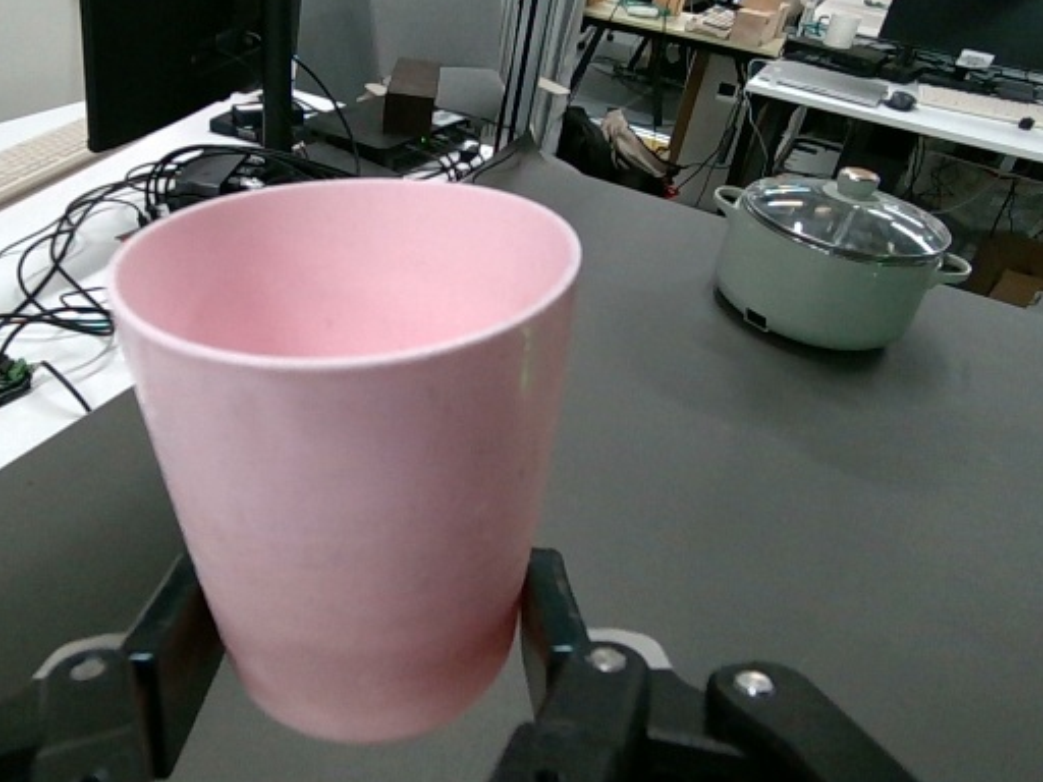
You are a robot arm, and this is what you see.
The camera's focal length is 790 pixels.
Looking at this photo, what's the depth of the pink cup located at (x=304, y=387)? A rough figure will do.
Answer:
Approx. 9 centimeters
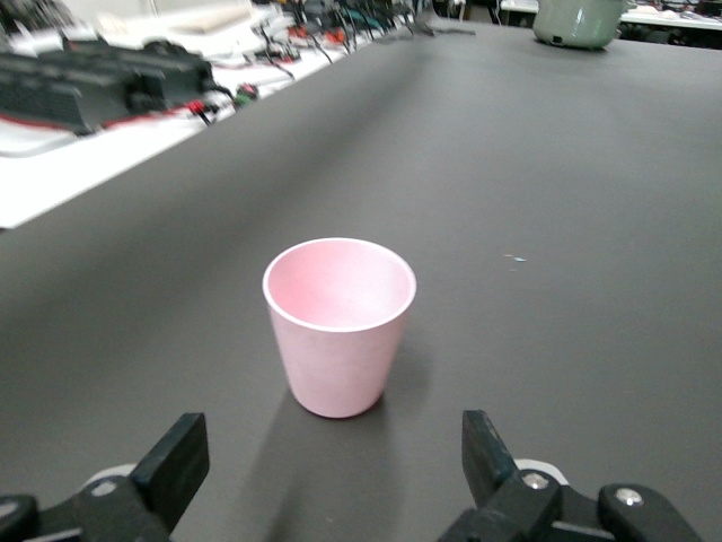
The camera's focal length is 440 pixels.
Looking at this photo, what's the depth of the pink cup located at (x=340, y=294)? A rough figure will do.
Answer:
Approx. 26 centimeters
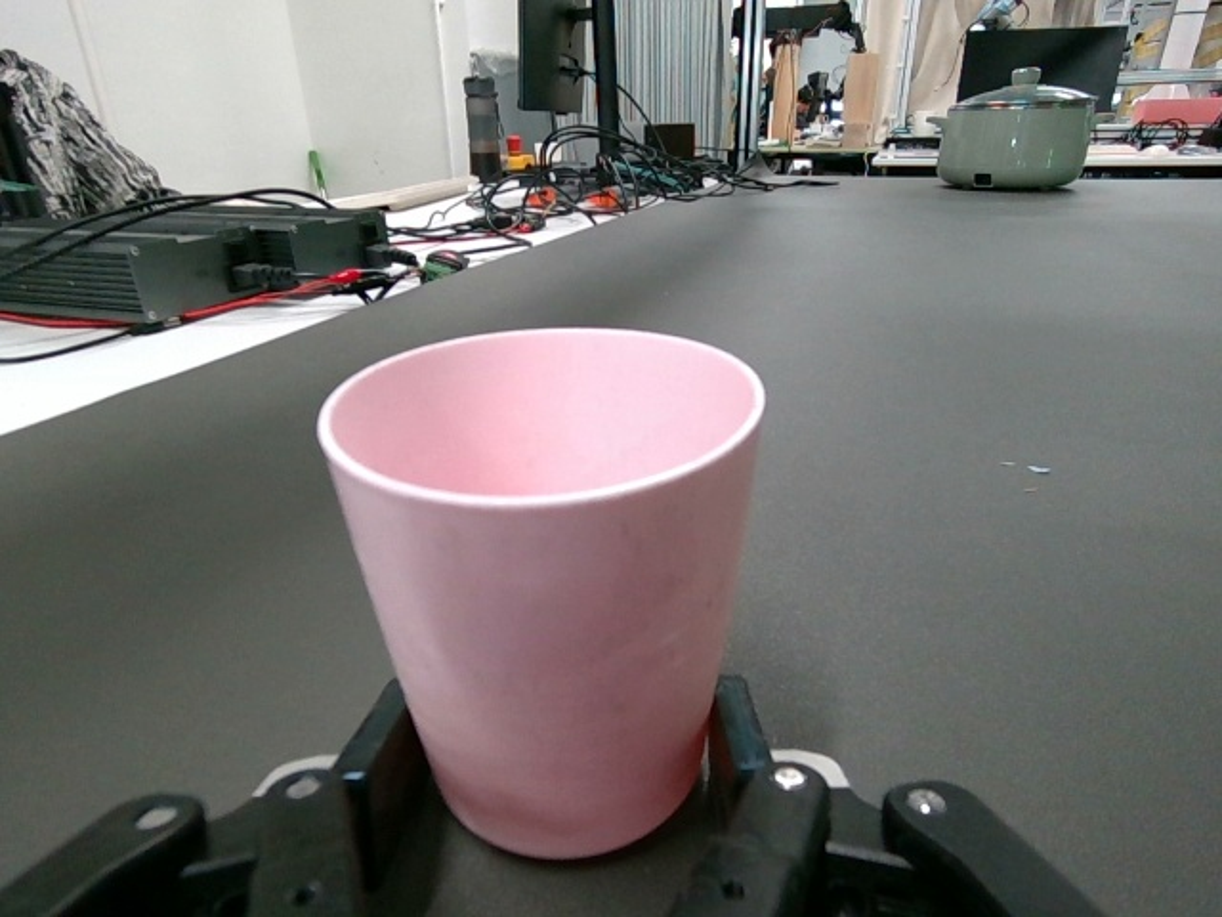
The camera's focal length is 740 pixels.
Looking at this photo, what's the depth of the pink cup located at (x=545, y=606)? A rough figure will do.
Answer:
Approx. 10 centimeters
